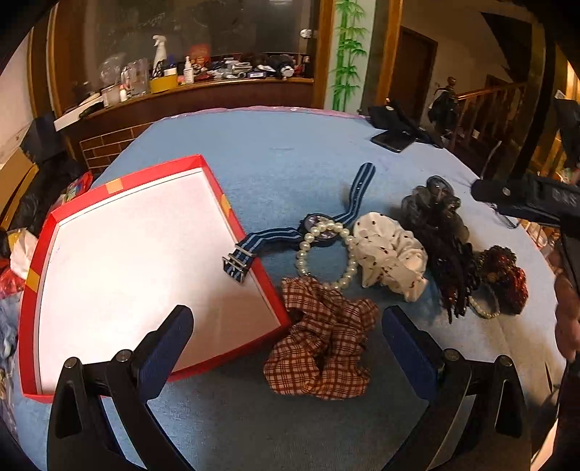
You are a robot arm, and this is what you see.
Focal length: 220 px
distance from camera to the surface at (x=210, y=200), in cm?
About 24.8 centimeters.
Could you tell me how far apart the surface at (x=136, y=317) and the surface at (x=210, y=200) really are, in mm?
Roughly 155 millimeters in a straight line.
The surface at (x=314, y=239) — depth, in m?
It's roughly 0.213 meters from the lens.
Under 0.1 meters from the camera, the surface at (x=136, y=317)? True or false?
False
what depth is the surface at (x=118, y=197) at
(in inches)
Roughly 9.4 inches.
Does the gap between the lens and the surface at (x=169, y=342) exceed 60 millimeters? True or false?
True
